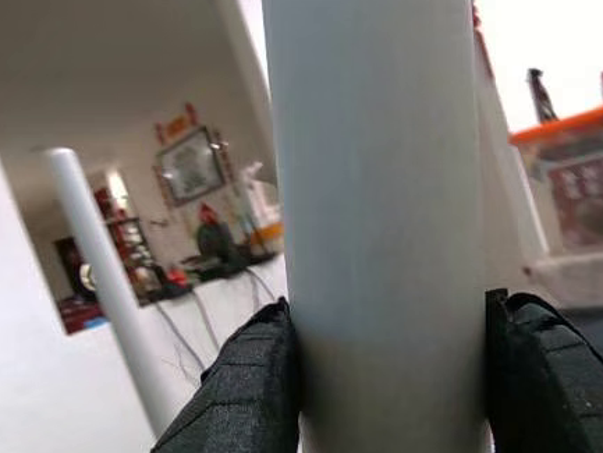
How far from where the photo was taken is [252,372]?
77 millimetres

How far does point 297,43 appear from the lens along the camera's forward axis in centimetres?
8.5

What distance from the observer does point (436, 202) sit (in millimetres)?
82

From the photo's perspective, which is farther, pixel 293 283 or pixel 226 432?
pixel 293 283

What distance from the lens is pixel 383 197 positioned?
0.264 ft

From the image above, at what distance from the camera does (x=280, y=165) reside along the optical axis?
0.304 feet

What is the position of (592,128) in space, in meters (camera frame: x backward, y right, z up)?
(-0.991, 0.529, 0.177)

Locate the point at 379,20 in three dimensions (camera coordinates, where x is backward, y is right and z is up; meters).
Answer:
(-0.080, 0.011, 0.029)

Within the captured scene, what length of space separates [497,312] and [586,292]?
1.05m

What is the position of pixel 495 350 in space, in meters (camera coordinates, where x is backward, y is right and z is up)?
(-0.087, 0.031, -0.020)

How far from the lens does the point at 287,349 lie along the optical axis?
3.41 inches

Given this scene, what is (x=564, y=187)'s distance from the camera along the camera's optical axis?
1037mm

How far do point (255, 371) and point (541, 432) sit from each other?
0.126 feet

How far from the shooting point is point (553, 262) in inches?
42.03

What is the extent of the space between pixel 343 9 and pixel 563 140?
107.6 centimetres

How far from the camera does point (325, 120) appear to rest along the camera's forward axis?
8.2 cm

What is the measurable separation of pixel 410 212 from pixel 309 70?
2.5cm
